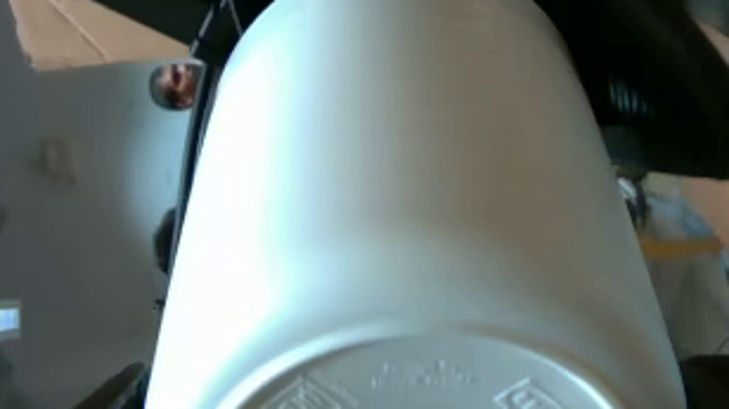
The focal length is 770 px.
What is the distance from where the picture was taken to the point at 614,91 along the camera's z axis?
153mm

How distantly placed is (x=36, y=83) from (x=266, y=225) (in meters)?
4.238

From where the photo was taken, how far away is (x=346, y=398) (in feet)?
0.252

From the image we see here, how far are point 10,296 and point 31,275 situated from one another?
0.601 feet

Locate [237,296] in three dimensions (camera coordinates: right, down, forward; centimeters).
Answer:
(-1.3, 0.9, 8.0)

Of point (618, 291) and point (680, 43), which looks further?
point (680, 43)

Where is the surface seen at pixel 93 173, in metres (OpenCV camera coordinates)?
(-1.445, -0.175, 4.213)

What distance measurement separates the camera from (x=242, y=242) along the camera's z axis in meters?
0.085

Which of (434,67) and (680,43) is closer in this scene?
(434,67)

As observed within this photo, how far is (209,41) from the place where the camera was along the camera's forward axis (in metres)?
0.252

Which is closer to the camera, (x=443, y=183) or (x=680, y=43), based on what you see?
(x=443, y=183)

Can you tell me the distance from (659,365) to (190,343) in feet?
0.160

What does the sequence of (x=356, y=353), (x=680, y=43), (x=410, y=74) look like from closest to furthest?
(x=356, y=353) → (x=410, y=74) → (x=680, y=43)

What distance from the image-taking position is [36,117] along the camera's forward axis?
158.60 inches

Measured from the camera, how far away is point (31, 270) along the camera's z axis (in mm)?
4457

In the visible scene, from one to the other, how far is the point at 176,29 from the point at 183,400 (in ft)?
0.659

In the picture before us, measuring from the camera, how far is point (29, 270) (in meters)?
4.454

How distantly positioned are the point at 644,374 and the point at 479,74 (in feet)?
0.136

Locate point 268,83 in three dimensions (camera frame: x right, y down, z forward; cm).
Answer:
(-1.3, -1.7, 10.6)

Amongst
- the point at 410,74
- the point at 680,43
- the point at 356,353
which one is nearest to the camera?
the point at 356,353

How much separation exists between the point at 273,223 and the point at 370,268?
0.046 ft

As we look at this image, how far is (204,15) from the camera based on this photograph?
253 mm

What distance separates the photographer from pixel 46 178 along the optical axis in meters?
4.201
